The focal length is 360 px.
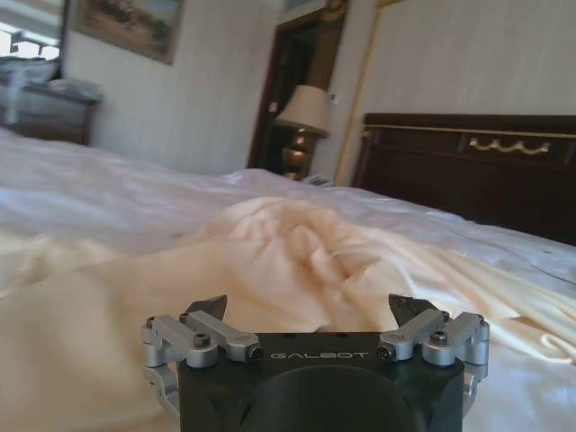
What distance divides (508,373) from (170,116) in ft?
11.785

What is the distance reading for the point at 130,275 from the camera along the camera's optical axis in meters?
0.277

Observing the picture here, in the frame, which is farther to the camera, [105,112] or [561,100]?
[105,112]

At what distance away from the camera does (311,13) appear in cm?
321.9

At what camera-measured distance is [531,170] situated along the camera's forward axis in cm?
156.8

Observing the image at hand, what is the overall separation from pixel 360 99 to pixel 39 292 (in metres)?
2.638

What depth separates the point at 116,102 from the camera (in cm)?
317.1

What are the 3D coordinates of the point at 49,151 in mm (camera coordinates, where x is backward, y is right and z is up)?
(-1083, -739, 213)

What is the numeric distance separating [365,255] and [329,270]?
3.8 centimetres

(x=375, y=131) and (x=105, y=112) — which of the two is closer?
(x=375, y=131)

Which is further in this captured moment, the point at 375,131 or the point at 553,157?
the point at 375,131

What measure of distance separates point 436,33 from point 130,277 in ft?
7.885

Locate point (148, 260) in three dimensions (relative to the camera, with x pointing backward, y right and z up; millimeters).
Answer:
(-304, -122, -34)

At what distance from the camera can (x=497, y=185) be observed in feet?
5.530

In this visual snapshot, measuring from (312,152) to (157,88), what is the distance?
5.362 feet

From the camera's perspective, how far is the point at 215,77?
358.2cm

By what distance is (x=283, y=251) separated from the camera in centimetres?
37.5

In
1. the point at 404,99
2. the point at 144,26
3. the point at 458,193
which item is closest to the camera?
the point at 458,193

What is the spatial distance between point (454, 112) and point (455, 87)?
0.484 ft

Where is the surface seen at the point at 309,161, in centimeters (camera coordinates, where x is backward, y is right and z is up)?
(-288.9, 15.5, 48.2)

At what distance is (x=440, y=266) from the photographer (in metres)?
0.461

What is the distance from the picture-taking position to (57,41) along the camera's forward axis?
9.241 feet

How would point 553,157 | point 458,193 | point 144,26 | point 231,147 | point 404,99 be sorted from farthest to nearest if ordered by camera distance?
1. point 231,147
2. point 144,26
3. point 404,99
4. point 458,193
5. point 553,157
